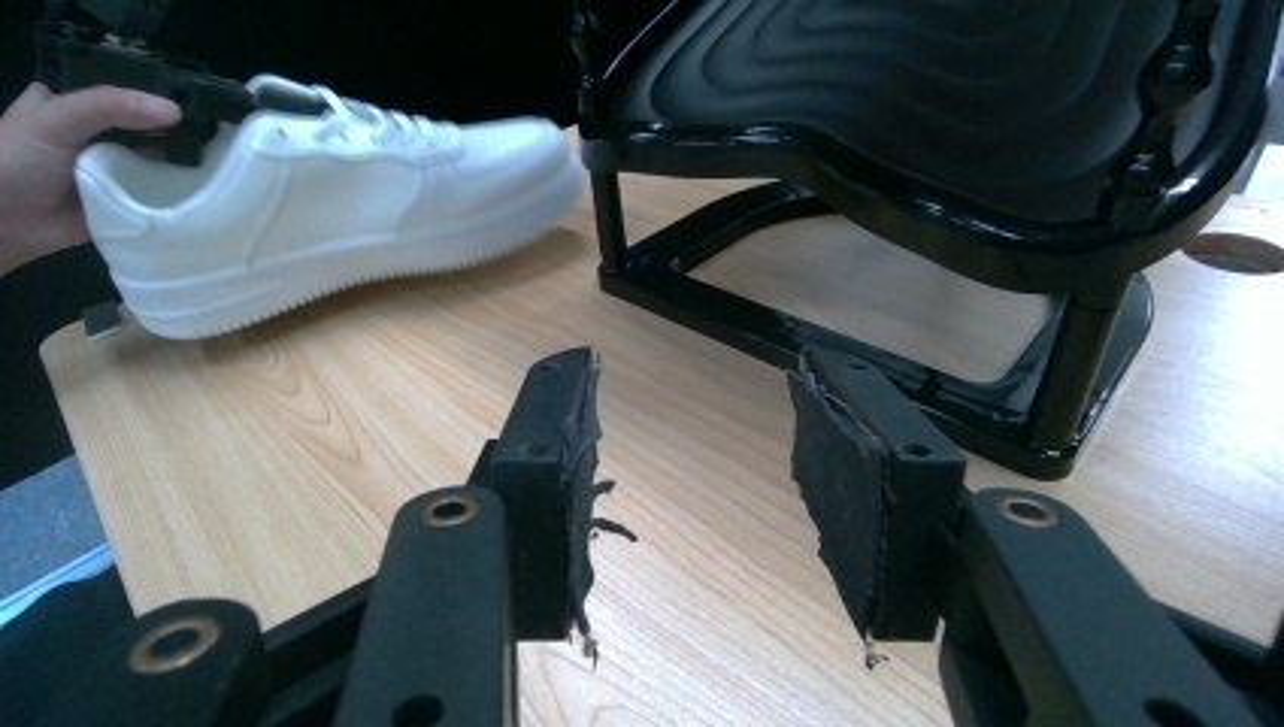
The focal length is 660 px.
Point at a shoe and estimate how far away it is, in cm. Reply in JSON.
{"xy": [349, 195], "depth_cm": 36.9}
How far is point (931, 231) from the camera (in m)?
0.23
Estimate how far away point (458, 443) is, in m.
0.31
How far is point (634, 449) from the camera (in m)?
0.30
